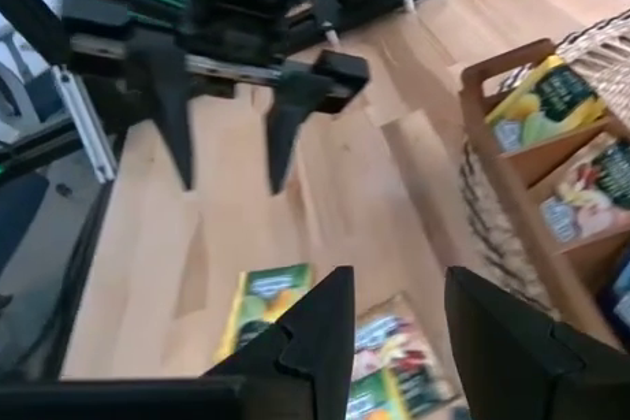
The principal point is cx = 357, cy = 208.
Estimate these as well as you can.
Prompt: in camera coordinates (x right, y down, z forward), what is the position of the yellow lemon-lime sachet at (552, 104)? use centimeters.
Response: (12.6, -6.9, 29.6)

